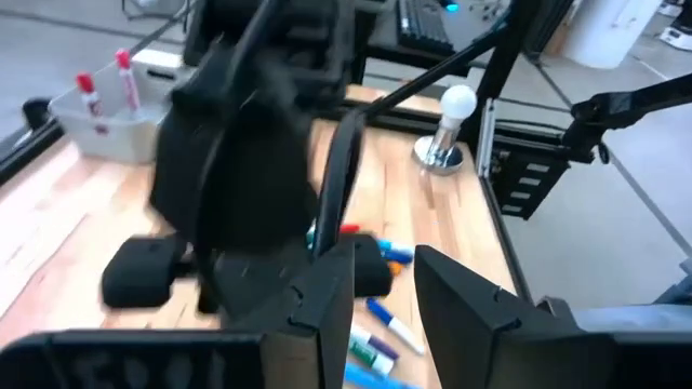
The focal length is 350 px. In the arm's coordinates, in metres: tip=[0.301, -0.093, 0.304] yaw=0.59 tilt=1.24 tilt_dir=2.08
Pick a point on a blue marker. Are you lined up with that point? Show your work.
Blue marker: at (395, 324)
Going straight down, the gripper lands: below the picture
Offset right in the picture ≈ 0.103 m
Offset up in the picture ≈ 0.150 m
Picture right, in the arm's axes = (cos(yaw), sin(yaw)) = (cos(0.59), sin(0.59)) = (0.831, 0.556)
Picture up, in the arm's axes = (-sin(yaw), cos(yaw)) = (-0.556, 0.831)
Move = offset right * picture right + offset up * picture up = 0.103 * (0.831, 0.556) + 0.150 * (-0.556, 0.831) = (0.002, 0.182) m
Target = tip + move = (0.301, -0.093) + (0.002, 0.182) = (0.303, 0.089) m
Distance to move = sqrt(0.002^2 + 0.182^2) = 0.182 m
Lined up (within 0.02 m)? 0.182 >= 0.02, so no
